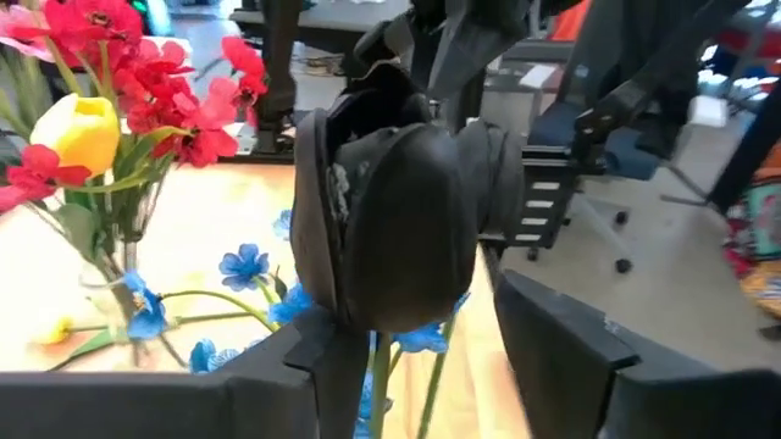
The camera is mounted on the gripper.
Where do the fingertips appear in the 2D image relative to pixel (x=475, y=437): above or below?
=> above
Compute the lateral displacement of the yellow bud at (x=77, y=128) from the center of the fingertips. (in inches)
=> 6.4 inches left
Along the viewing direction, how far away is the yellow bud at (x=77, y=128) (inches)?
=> approximately 7.4 inches
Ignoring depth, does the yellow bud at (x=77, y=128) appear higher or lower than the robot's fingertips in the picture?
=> higher
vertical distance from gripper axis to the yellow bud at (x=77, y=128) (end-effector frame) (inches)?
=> 1.3 inches up
